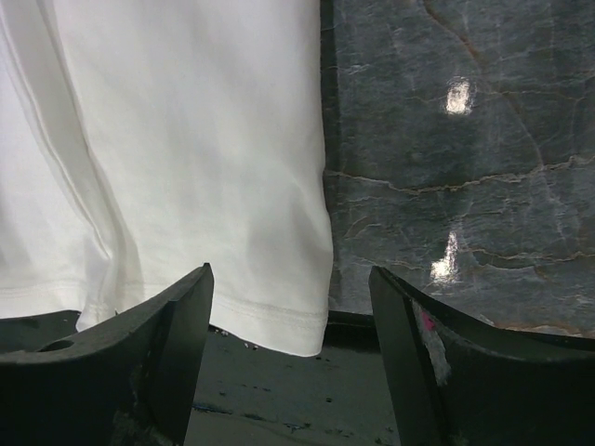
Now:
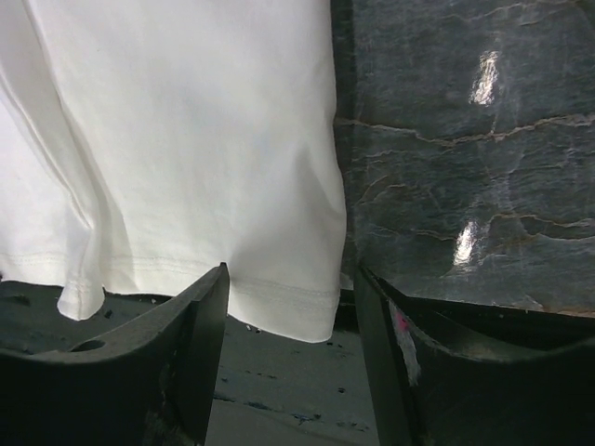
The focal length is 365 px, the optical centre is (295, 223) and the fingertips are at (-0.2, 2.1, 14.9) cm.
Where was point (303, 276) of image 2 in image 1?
[297, 299]
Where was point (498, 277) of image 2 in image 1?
[458, 299]
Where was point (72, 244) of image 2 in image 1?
[92, 273]
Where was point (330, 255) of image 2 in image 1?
[319, 281]
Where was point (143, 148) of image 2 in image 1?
[159, 190]
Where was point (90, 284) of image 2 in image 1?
[107, 308]
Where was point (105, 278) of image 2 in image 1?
[119, 302]
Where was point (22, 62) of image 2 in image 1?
[60, 120]
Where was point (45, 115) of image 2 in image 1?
[76, 162]
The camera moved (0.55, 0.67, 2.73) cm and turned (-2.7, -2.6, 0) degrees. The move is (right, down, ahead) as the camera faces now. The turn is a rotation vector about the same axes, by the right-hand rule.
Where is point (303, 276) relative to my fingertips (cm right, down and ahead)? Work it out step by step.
Same point in image 1: (297, 299)
Lens distortion: small
Corrected for the turn = (297, 299) rotated by (2.7, 2.6, 0) degrees = (313, 281)
Parallax in x = 313 - 303 = 10 px
Pixels from centre = 313 - 295 = 18 px
Depth = (focal length * move right - pixels from centre * move ahead) / parallax = (365 * 0.55 - 18 * 2.73) / 10 = (200.75 - 49.14) / 10 = 151.61 / 10 = 15.2 cm
Right of the camera = (x - centre x) * depth / focal length = (303 - 295) * 15.2 / 365 = 0.3 cm
Down from the camera = (y - centre y) * depth / focal length = (276 - 223) * 15.2 / 365 = 2.2 cm
Offset = (right, down, depth) - fingertips = (0.3, 2.2, 15.2) - (-0.2, 2.1, 14.9) = (0.5, 0.1, 0.3) cm
Is that point where the fingertips would close? yes
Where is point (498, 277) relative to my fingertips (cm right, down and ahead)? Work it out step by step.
Same point in image 1: (458, 299)
Lens distortion: small
Corrected for the turn = (458, 299) rotated by (2.7, 2.6, 0) degrees = (477, 283)
Parallax in x = 477 - 498 = -21 px
Pixels from centre = 477 - 295 = 182 px
Depth = (focal length * move right - pixels from centre * move ahead) / parallax = (365 * 0.55 - 182 * 2.73) / (-21) = (200.75 - 496.86) / (-21) = -296.11 / (-21) = 14.1 cm
Right of the camera = (x - centre x) * depth / focal length = (498 - 295) * 14.1 / 365 = 7.8 cm
Down from the camera = (y - centre y) * depth / focal length = (277 - 223) * 14.1 / 365 = 2.1 cm
Offset = (right, down, depth) - fingertips = (7.8, 2.1, 14.1) - (-0.2, 2.1, 14.9) = (8.0, 0.0, -0.8) cm
Is that point where the fingertips would close? no
